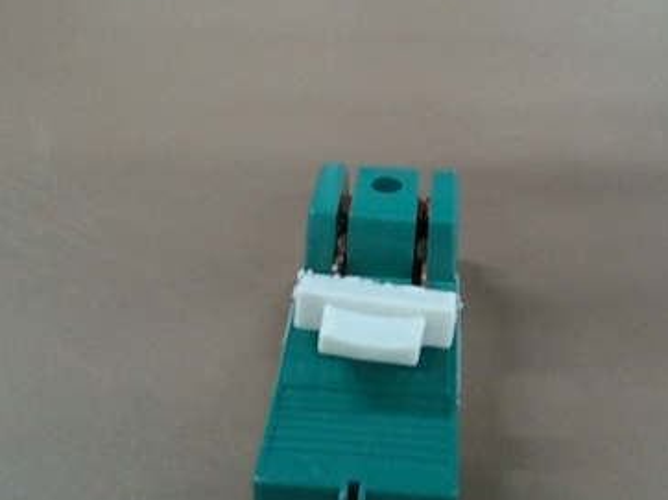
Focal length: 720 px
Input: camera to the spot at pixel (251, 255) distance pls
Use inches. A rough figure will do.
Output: 10 inches
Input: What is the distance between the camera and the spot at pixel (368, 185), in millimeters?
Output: 205 millimeters
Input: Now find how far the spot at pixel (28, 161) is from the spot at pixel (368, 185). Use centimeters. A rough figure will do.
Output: 18 centimeters
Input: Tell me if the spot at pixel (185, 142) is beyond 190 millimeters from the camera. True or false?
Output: true
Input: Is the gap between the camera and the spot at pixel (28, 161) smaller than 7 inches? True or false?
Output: false
